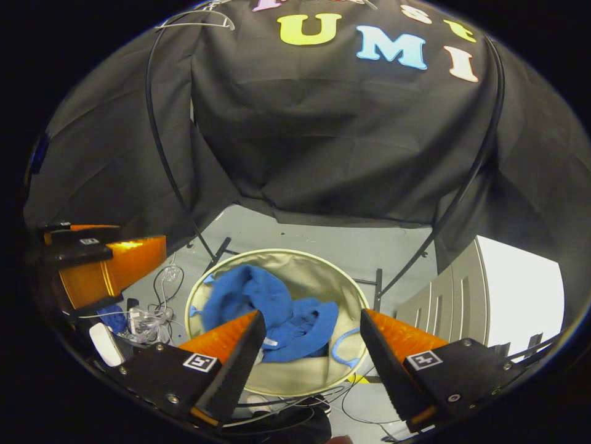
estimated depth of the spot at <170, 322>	29.8 in
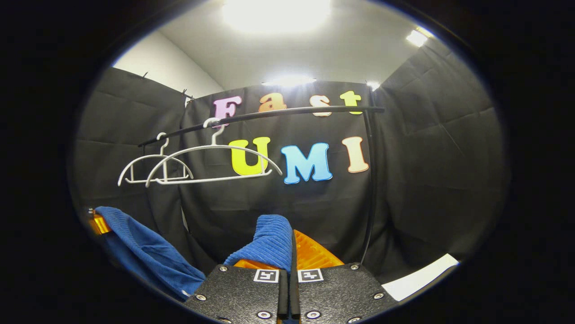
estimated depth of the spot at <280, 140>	39.9 in
